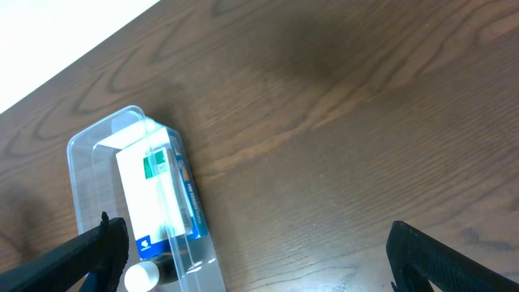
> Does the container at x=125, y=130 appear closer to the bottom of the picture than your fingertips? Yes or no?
no
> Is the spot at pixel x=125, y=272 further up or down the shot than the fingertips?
down
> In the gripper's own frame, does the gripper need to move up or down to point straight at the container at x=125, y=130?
down
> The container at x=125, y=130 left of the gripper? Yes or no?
yes
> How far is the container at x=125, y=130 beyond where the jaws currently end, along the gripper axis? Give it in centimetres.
27.5 centimetres
